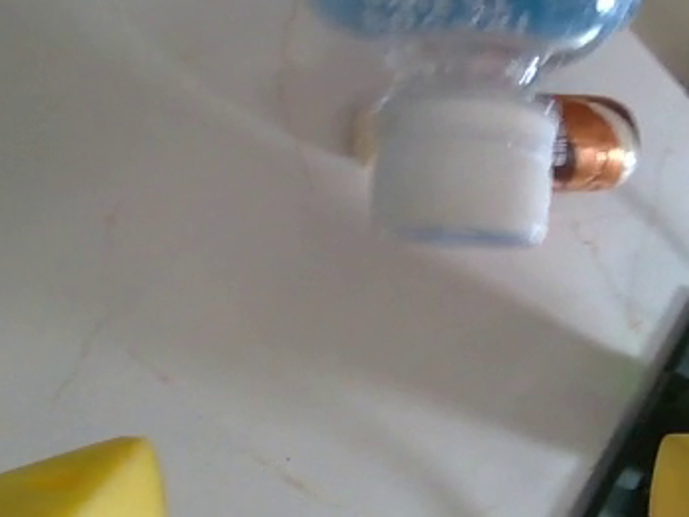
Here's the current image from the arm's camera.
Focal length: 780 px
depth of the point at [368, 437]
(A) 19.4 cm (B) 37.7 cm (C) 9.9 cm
(B) 37.7 cm
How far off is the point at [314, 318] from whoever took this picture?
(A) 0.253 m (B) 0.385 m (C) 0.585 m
(B) 0.385 m
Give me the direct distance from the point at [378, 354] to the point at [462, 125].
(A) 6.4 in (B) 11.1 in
(B) 11.1 in
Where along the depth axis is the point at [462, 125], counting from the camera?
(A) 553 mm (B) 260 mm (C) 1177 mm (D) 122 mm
(D) 122 mm
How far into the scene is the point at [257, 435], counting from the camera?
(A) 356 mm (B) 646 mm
(A) 356 mm
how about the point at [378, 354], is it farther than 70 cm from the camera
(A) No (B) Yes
(A) No
